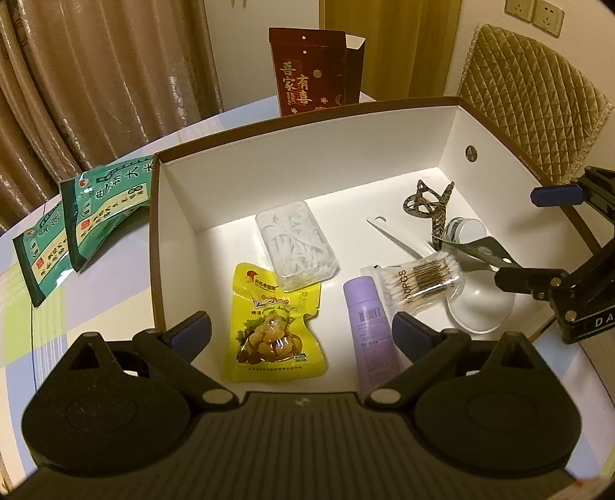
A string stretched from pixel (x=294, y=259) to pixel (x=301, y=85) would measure two hundred forty millimetres.
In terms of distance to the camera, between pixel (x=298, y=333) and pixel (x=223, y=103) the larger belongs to pixel (x=223, y=103).
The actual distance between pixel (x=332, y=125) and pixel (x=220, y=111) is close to one thousand two hundred ten millimetres.
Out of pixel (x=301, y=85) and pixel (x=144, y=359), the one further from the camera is pixel (x=301, y=85).
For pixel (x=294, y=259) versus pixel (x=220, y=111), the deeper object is pixel (x=220, y=111).
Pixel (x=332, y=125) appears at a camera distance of two hundred fifty-three millimetres.
